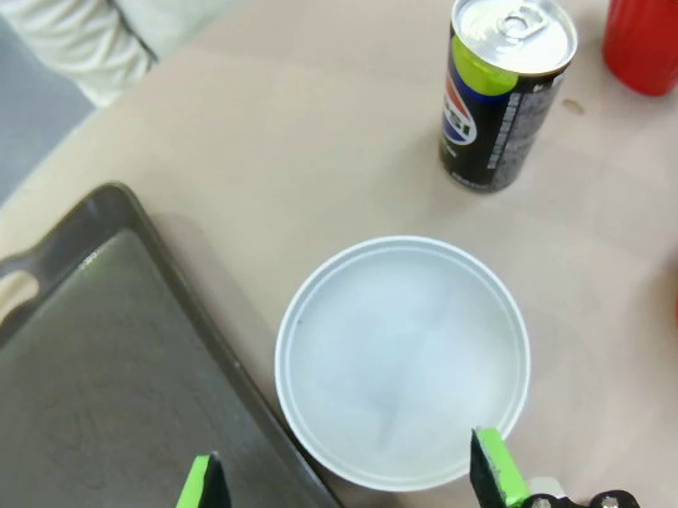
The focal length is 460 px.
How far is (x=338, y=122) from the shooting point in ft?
0.93

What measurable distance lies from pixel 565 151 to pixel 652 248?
8.9 centimetres

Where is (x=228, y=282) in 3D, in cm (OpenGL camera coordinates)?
(-6.3, -1.6, -25.4)

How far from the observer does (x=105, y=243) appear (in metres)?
0.26

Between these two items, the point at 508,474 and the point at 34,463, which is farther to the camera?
the point at 34,463

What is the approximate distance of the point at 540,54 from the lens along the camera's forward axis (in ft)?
0.56

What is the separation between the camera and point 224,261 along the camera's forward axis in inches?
10.16

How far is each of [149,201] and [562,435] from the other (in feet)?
0.95

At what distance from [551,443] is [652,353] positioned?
0.302 ft

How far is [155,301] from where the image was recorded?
24.7 centimetres

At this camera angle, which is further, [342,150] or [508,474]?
[342,150]

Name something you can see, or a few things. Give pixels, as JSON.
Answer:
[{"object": "small round white bowl", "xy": [401, 347]}]

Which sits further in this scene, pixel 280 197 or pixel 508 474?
pixel 280 197

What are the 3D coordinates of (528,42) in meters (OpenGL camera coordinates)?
(0.083, 0.093, -0.174)

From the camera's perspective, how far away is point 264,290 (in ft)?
0.83

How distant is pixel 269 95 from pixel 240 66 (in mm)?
35

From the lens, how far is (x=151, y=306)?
9.67 inches

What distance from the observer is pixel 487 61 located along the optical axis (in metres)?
0.17
